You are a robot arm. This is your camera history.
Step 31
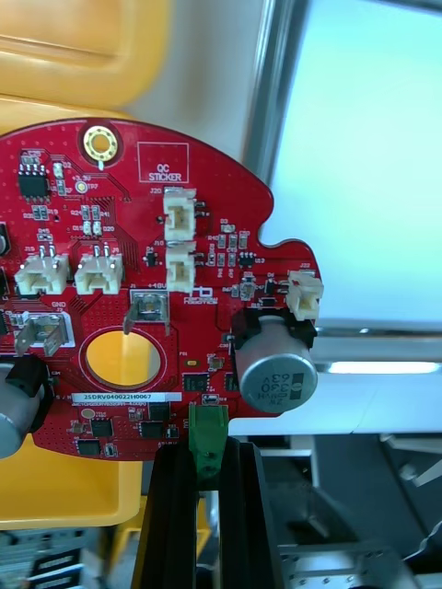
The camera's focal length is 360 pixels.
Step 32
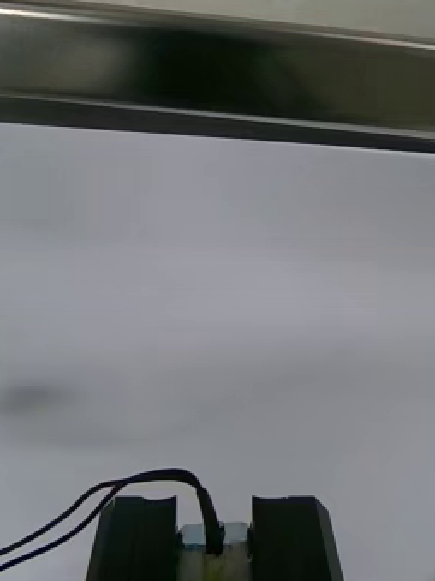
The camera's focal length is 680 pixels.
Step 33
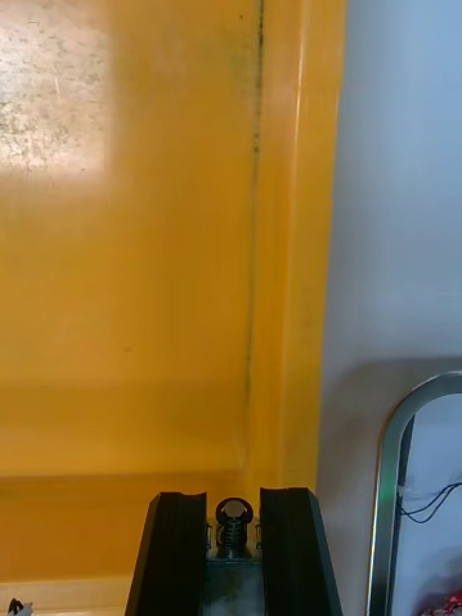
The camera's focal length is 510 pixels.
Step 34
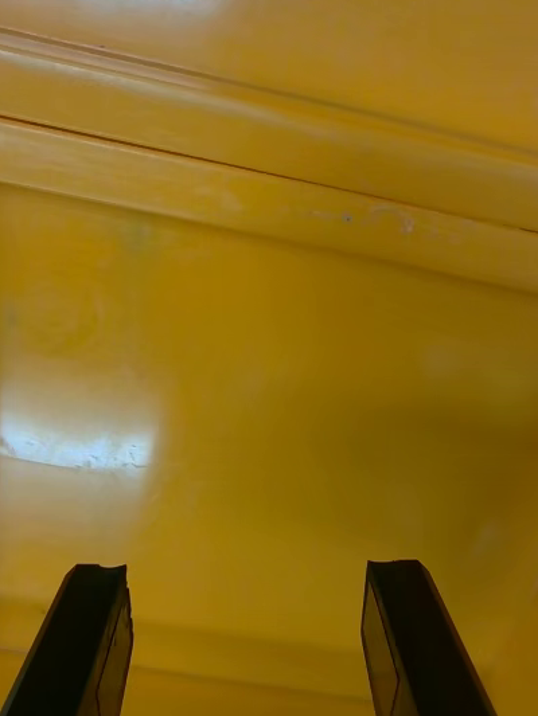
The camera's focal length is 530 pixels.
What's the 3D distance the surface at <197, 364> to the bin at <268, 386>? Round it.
About 3 centimetres apart.
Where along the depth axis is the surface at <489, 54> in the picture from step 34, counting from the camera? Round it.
I'd estimate 17 centimetres.
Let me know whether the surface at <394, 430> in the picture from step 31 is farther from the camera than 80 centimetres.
Nope
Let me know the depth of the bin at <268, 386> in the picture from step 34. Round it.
22 centimetres from the camera.
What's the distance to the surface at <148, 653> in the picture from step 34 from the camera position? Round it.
Maybe 30 centimetres.
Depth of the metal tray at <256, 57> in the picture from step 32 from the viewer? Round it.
That's 8 centimetres.
